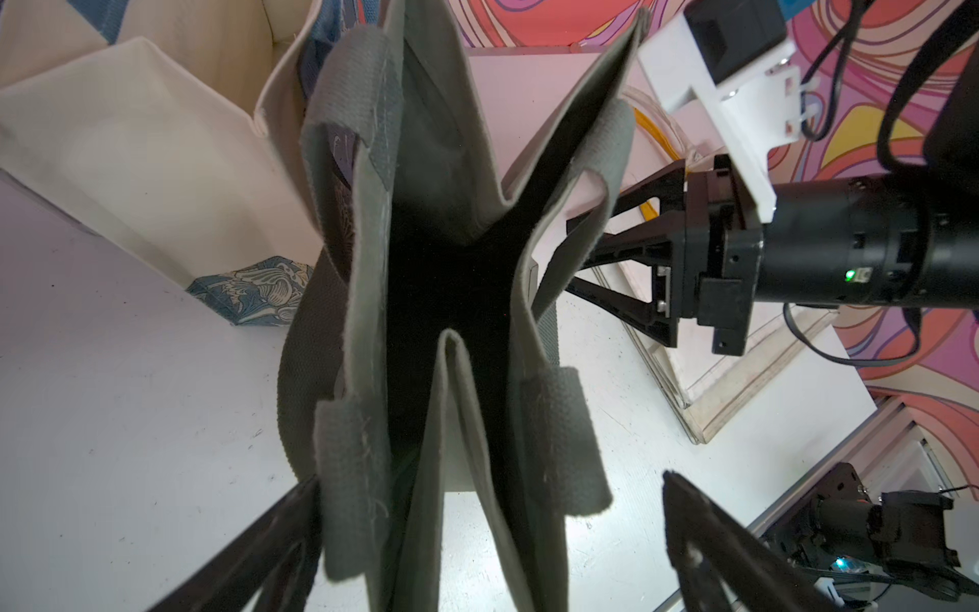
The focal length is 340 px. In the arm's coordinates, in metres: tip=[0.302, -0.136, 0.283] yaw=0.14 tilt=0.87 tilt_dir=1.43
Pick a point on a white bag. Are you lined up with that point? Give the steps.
White bag: pixel (151, 94)
Where the gripper would land if lowered straight down: (492, 494)
Error right in the image ~ -0.131 m
Error up in the image ~ 0.134 m
Image right, in the arm's axes = (cos(yaw), sin(yaw)) = (cos(0.14), sin(0.14)) = (0.990, 0.140)
Image up, in the arm's axes = (-sin(yaw), cos(yaw)) = (-0.140, 0.990)
Move = error right * image right + error up * image up = -0.131 * (0.990, 0.140) + 0.134 * (-0.140, 0.990) = (-0.148, 0.114) m
Target = tip + move = (0.302, -0.136) + (-0.148, 0.114) = (0.154, -0.022) m
Distance to move = sqrt((-0.148)**2 + 0.114**2) = 0.187 m
Lined up (within 0.02 m)? 0.187 >= 0.02, so no
